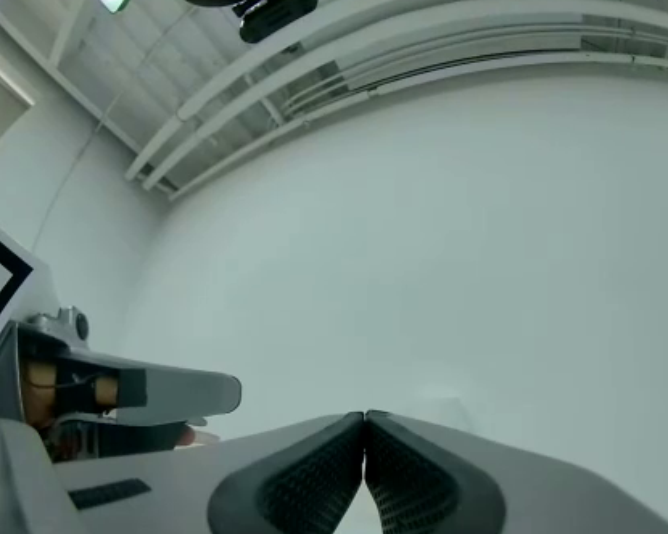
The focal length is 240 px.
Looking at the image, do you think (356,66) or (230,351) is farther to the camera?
(356,66)

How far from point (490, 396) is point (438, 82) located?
143.0 centimetres

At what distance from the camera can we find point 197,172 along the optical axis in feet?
6.951

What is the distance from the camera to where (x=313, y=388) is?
558 millimetres

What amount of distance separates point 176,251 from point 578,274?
1949 mm

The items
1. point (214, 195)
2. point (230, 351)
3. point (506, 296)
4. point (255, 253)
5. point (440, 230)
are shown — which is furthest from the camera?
point (214, 195)

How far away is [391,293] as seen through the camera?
57.6 centimetres

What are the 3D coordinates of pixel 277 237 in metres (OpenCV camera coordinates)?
(-0.221, -0.117, 0.952)

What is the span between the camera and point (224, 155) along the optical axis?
199.7 cm

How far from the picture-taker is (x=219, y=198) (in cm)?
155.5

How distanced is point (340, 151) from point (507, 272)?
89.0 centimetres

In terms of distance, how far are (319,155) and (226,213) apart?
0.628 meters

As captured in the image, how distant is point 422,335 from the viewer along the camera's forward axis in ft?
1.589

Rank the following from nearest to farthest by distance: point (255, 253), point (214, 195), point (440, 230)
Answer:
point (440, 230) → point (255, 253) → point (214, 195)

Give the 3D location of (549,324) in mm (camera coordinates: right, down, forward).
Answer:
(414, 107, 353)

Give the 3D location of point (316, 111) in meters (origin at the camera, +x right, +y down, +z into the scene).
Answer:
(-0.118, -0.880, 1.273)

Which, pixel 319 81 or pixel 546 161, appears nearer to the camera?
pixel 546 161

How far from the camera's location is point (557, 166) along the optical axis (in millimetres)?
497

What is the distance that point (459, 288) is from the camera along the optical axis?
0.491 meters

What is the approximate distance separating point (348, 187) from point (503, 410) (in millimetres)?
829

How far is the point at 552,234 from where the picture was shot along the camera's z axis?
42.8 centimetres

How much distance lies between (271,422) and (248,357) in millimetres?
218

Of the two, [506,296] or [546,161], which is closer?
[506,296]
